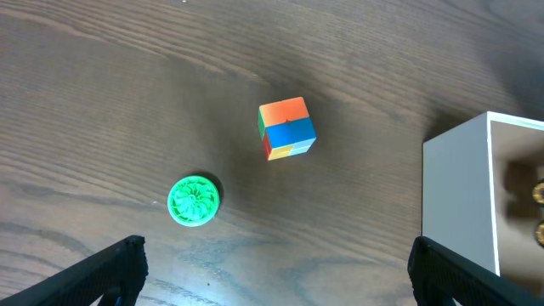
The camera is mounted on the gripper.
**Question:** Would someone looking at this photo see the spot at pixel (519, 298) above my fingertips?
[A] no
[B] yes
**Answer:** [A] no

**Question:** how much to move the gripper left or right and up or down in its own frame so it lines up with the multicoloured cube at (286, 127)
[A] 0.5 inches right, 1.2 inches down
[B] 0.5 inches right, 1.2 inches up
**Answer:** [A] 0.5 inches right, 1.2 inches down

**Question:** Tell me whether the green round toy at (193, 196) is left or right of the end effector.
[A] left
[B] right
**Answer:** [A] left

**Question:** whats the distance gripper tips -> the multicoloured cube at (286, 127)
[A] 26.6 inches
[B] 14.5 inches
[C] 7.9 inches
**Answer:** [C] 7.9 inches

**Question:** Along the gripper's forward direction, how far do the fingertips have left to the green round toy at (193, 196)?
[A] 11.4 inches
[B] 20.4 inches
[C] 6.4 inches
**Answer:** [C] 6.4 inches

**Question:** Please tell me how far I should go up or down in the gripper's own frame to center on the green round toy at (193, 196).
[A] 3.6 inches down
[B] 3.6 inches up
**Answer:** [A] 3.6 inches down

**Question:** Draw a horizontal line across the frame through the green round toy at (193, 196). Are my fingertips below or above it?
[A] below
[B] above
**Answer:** [A] below

